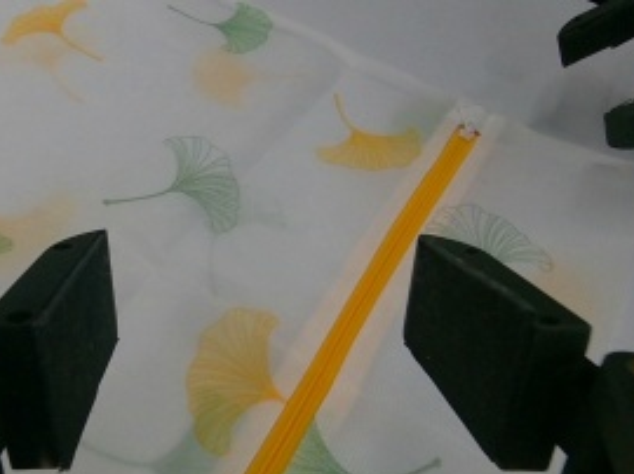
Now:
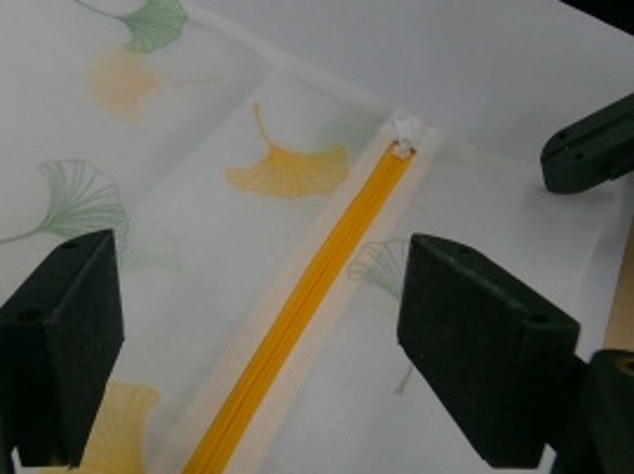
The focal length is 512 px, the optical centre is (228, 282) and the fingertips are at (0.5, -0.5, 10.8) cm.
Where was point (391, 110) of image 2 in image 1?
[455, 100]
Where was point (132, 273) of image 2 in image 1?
[245, 228]
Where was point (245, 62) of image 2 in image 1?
[324, 61]
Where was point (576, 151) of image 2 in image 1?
out of view
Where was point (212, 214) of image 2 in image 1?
[307, 183]
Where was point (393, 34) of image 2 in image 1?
[451, 36]
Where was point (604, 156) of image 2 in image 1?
out of view
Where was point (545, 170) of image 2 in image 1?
[608, 125]
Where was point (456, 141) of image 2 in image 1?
[515, 126]
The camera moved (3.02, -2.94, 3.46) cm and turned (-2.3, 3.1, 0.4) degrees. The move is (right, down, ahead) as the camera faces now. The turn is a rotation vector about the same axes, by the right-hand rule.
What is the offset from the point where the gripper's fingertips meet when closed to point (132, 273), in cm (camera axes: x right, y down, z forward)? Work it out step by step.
In image 1: (245, 228)
Lens distortion: small
With the camera's turn undone = (245, 228) rotated by (2.3, -3.1, -0.4) degrees = (217, 207)
Parallax in x = 217 - 132 = 85 px
Pixels from centre = 217 - 228 = -11 px
Depth = (focal length * move right - pixels from centre * move ahead) / parallax = (512 * 3.02 - (-11) * 3.46) / 85 = (1546.24 - (-38.06)) / 85 = 1584.3 / 85 = 18.6 cm
Right of the camera = (x - centre x) * depth / focal length = (132 - 228) * 18.6 / 512 = -3.5 cm
Down from the camera = (y - centre y) * depth / focal length = (273 - 282) * 18.6 / 512 = -0.3 cm
Offset = (right, down, depth) - fingertips = (-3.5, -0.3, 18.6) - (0.5, -0.5, 10.8) = (-4.0, 0.2, 7.8) cm
Between the fingers? no
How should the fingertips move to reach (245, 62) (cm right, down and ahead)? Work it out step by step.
In image 1: (324, 61)
Lens distortion: small
With the camera's turn undone = (324, 61) rotated by (2.3, -3.1, -0.4) degrees = (295, 38)
Parallax in x = 295 - 245 = 50 px
Pixels from centre = 295 - 228 = 67 px
Depth = (focal length * move right - pixels from centre * move ahead) / parallax = (512 * 3.02 - 67 * 3.46) / 50 = (1546.24 - 231.82) / 50 = 1314.42 / 50 = 26.3 cm
Right of the camera = (x - centre x) * depth / focal length = (245 - 228) * 26.3 / 512 = 0.9 cm
Down from the camera = (y - centre y) * depth / focal length = (62 - 282) * 26.3 / 512 = -11.3 cm
Offset = (right, down, depth) - fingertips = (0.9, -11.3, 26.3) - (0.5, -0.5, 10.8) = (0.4, -10.8, 15.5) cm
Between the fingers? no
